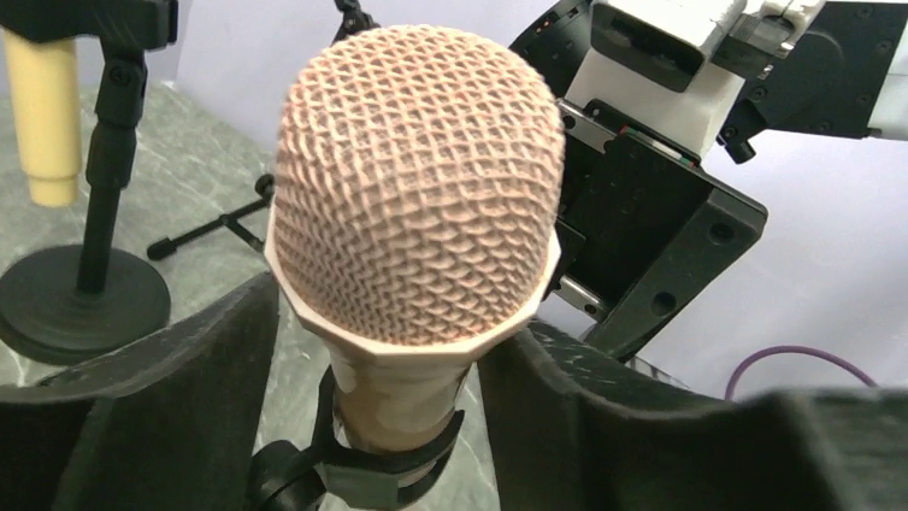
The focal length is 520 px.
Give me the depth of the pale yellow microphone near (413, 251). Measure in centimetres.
I'd say 6.8 cm.
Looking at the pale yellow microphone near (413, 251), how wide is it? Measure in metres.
It's about 0.045 m across.
